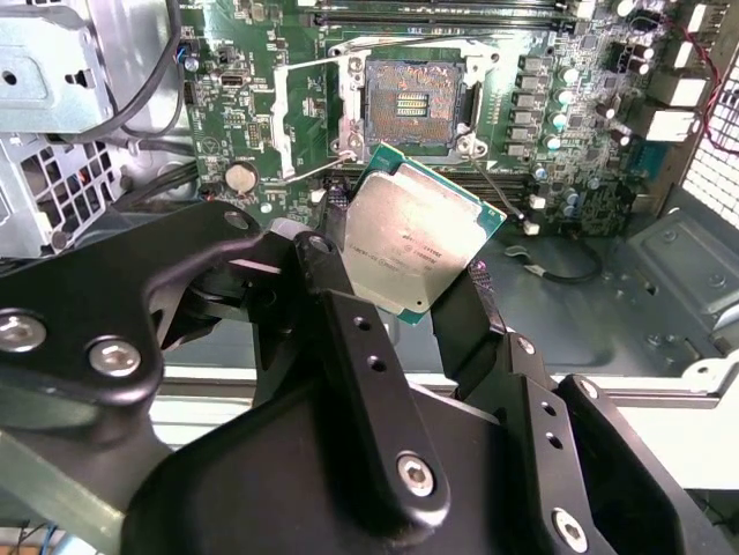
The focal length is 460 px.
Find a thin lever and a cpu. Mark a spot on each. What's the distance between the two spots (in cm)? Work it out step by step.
Thin lever: at (313, 168), depth ≈ 31.0 cm
Cpu: at (416, 237), depth ≈ 14.3 cm
Difference in the image plane ≈ 8.0 cm
Depth difference = 31.0 − 14.3 = 16.7 cm
Total distance = √(difference in the image plane² + depth difference²) = √(8.0² + 16.7²) = 18.5 cm
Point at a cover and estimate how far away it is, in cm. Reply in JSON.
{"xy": [280, 105], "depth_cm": 23.6}
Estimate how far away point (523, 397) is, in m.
0.10
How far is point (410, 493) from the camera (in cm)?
6.0
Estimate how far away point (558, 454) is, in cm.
8.2
